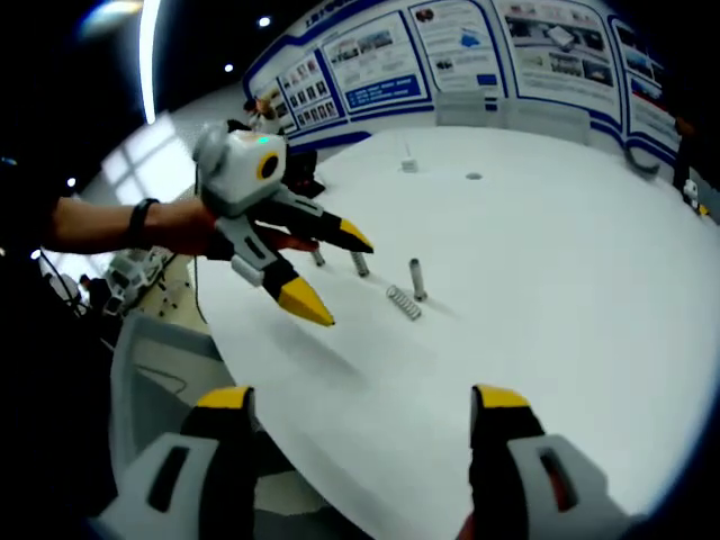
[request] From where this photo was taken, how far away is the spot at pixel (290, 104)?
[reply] ~280.7 centimetres.
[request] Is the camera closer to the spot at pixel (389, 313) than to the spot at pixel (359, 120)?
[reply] Yep.
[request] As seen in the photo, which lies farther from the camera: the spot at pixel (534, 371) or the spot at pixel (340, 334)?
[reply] The spot at pixel (340, 334).
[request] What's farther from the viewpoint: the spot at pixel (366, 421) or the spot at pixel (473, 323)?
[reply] The spot at pixel (473, 323).
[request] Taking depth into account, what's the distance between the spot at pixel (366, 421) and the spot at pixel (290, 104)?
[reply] ~402.7 centimetres.
